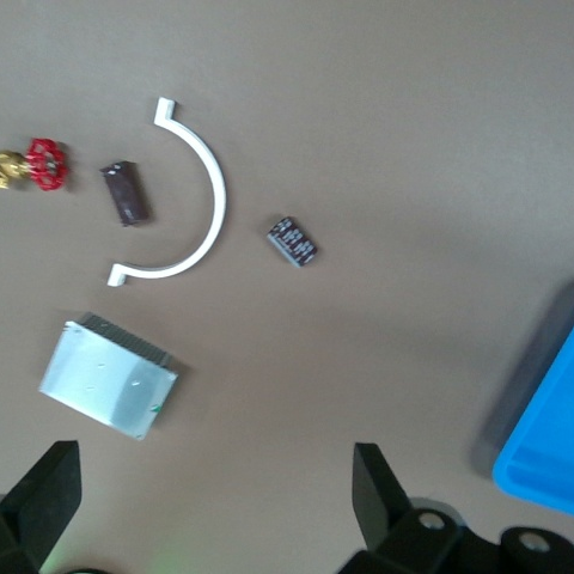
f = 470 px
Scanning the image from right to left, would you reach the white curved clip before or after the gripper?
After

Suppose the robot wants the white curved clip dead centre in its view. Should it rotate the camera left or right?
Left

